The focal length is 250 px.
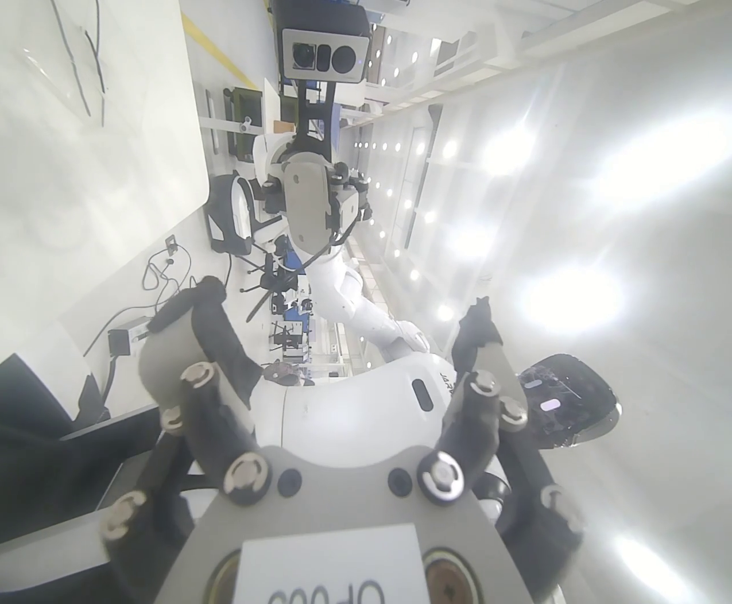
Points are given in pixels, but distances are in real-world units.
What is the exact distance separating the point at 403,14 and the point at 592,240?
16.018 feet

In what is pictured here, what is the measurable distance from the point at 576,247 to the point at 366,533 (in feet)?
16.654

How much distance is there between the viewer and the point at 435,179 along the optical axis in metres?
5.800

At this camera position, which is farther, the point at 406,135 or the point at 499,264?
the point at 406,135

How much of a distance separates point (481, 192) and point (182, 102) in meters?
5.474

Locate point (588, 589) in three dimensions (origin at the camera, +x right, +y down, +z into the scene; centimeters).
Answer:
(291.0, 378.1, 357.6)

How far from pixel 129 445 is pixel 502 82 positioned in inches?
261.24

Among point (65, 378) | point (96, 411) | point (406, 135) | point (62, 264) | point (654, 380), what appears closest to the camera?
point (62, 264)

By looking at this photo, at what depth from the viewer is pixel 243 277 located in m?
3.334

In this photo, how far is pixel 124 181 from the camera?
0.337 m

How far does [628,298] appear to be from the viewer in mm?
3608

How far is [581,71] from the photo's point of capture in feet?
12.800

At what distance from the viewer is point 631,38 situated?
3.545m

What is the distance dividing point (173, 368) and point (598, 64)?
235.79 inches

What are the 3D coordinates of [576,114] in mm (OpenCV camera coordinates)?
(3082, -2769, 3959)

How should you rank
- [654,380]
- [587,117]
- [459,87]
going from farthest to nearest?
[459,87] > [587,117] > [654,380]

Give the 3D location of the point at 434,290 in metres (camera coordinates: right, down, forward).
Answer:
(1.508, -0.251, 5.850)

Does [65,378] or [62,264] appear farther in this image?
[65,378]

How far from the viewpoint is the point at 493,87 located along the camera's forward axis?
4818 millimetres

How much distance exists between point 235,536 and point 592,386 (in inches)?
27.85

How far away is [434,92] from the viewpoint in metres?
5.510

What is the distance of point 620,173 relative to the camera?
362.4 cm

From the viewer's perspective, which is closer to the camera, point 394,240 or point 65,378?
point 65,378
